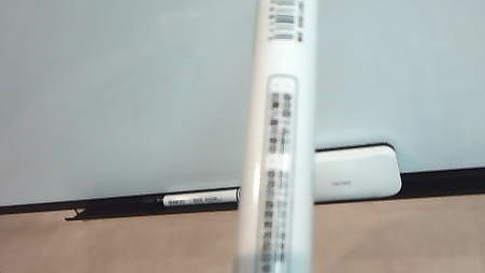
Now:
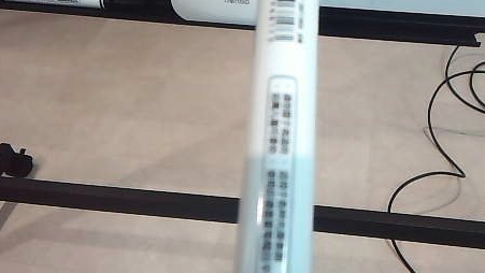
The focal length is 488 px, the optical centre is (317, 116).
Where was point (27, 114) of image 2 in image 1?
[163, 272]
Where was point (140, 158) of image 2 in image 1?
out of view
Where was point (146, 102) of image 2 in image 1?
hidden
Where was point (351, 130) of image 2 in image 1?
[457, 246]
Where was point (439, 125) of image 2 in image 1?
out of view
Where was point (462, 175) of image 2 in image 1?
out of view
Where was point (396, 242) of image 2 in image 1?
out of view
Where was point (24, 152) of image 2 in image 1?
out of view
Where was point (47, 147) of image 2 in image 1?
out of view
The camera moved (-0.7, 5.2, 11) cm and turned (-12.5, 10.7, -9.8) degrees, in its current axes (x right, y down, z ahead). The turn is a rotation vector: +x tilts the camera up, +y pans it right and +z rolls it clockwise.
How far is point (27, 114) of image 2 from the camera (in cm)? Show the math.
Match in image 1: (163, 272)
Lens distortion: small
Corrected for the turn = (163, 272) rotated by (12.5, -10.7, 9.8) degrees = (47, 132)
Disparity in x = 47 - 27 = 20 px
Pixels from centre = 47 - 317 = -270 px
Depth = (focal length × move right - pixels from centre × move ahead) / disparity = (488 × (-0.7) - (-270) × 11) / 20 = (-341.6 - (-2970)) / 20 = 2628.4 / 20 = 131.4 cm
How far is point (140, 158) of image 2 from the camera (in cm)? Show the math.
Match in image 1: out of view, so can't triangulate
Estimated depth ≈ 122.6 cm
